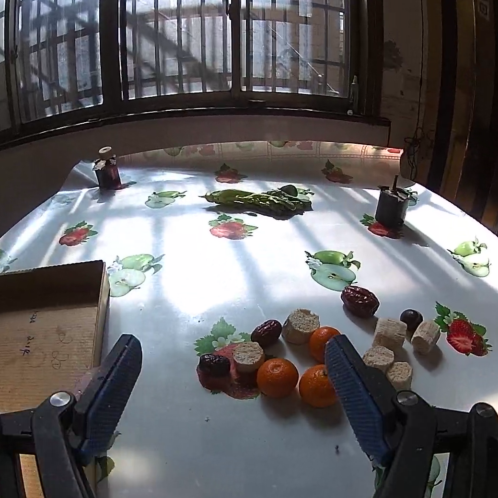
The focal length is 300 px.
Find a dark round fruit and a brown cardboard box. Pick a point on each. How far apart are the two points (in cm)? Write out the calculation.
Dark round fruit: pixel (212, 365), depth ≈ 23.5 cm
Brown cardboard box: pixel (23, 337), depth ≈ 25.8 cm
Offset across the image ≈ 21.6 cm
Depth offset = 25.8 − 23.5 = 2.3 cm
Distance = √(offset across the image² + depth offset²) = √(21.6² + 2.3²) = 21.7 cm
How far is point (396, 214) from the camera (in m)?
0.455
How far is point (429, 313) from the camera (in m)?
0.289
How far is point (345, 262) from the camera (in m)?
0.382
